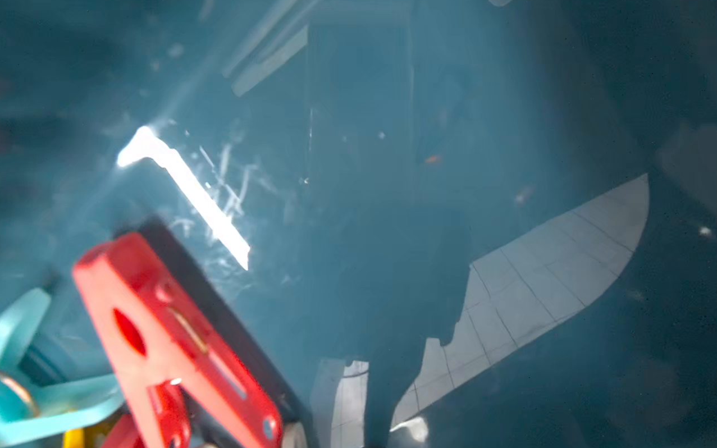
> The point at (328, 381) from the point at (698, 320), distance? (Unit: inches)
approx 3.1 inches
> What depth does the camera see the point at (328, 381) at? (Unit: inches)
It's roughly 3.4 inches from the lens.
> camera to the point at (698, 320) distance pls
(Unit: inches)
It's 3.2 inches away.
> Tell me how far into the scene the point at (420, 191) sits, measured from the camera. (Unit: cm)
The depth is 7.3 centimeters.
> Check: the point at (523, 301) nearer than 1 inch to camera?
no
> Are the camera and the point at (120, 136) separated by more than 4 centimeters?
yes
